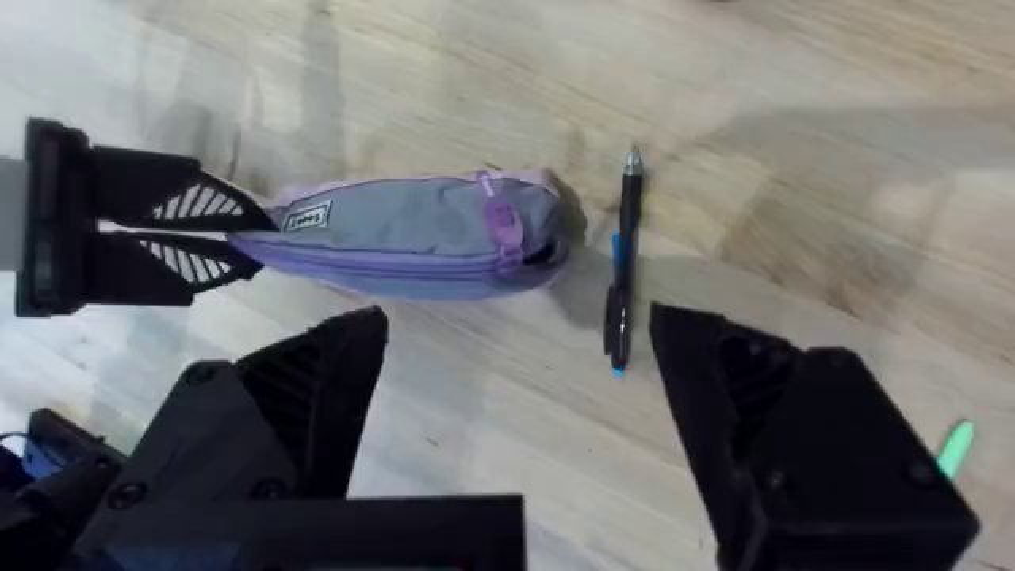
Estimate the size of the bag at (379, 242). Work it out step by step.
Actual size ≈ 19.5 cm
Edges: (242, 252), (562, 229)
Size in pixels = √((562 - 242)² + (252 - 229)²) = 321 px
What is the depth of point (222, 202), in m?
0.36
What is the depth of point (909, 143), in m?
0.32
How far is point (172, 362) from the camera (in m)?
0.51
